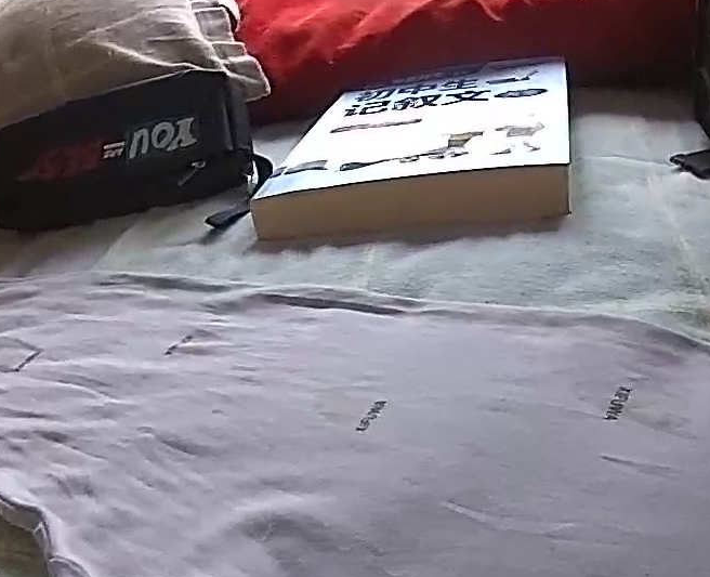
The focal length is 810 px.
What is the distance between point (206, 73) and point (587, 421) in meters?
0.412

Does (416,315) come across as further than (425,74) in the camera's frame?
No

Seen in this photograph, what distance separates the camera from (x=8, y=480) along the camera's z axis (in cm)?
28.2

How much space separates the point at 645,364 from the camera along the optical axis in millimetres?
284

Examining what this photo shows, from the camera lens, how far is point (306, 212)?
0.466m

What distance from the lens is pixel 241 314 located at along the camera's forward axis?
0.385 metres

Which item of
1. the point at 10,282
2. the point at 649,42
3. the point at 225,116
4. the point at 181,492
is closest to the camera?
the point at 181,492

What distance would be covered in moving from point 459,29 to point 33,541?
55.4 centimetres

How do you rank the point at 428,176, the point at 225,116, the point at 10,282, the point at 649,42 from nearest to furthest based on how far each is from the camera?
the point at 428,176 < the point at 10,282 < the point at 225,116 < the point at 649,42

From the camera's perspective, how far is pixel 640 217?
1.342 feet

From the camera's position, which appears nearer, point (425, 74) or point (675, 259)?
point (675, 259)

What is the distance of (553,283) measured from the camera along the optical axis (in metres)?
0.356

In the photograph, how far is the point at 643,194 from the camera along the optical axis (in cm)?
43.8

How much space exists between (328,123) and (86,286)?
22.2 cm

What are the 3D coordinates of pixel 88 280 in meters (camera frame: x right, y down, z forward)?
(-0.155, -0.009, 0.459)

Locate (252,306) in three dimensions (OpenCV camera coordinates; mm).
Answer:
(-49, 8, 387)

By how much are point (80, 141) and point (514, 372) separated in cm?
41.3

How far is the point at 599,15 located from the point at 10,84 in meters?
0.485

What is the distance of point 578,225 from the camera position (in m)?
0.408

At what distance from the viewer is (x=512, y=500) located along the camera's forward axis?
0.231 m

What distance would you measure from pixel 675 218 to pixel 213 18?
1.396ft

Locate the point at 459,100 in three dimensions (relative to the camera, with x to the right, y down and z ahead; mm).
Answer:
(75, -140, 581)

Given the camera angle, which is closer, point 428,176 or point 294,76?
point 428,176
